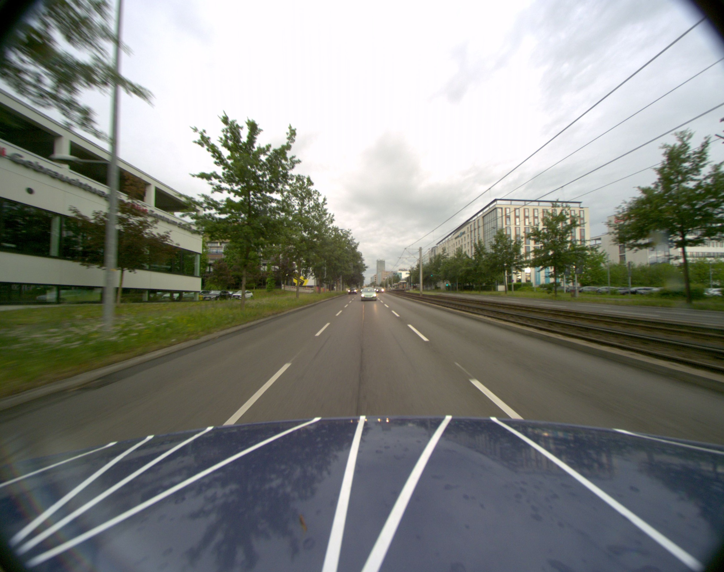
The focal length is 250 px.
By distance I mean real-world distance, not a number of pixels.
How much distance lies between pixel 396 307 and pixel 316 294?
17597 millimetres

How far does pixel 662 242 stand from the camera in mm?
18946

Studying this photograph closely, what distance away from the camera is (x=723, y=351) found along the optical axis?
6.20 metres

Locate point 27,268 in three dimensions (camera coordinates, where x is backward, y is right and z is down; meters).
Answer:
(-12.93, -17.11, -1.03)

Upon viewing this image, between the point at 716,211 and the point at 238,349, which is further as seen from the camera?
the point at 716,211

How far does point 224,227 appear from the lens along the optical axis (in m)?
11.7

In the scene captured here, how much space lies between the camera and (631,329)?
889cm

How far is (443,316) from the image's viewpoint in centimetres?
1293

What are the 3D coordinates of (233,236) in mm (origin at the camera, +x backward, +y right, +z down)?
(-14704, -7526, -3024)

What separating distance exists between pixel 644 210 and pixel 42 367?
32032 millimetres

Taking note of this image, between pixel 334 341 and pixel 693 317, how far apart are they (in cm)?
1918

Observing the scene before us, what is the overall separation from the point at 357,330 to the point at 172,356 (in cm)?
574

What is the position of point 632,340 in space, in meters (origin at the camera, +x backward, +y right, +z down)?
(-6.87, 7.28, 1.40)

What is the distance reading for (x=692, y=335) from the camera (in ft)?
27.4

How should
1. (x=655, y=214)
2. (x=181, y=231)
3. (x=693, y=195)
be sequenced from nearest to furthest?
(x=693, y=195), (x=655, y=214), (x=181, y=231)

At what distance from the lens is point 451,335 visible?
8.35m

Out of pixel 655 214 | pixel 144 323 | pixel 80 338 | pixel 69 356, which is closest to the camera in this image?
pixel 69 356

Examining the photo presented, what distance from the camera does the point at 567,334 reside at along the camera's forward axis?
8.56m

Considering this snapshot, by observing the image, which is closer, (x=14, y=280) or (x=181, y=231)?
(x=14, y=280)

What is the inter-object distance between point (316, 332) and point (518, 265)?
43.5 m

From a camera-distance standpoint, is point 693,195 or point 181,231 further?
point 181,231

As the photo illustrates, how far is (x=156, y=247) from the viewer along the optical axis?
15.0 metres

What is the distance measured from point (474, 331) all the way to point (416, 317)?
171 inches
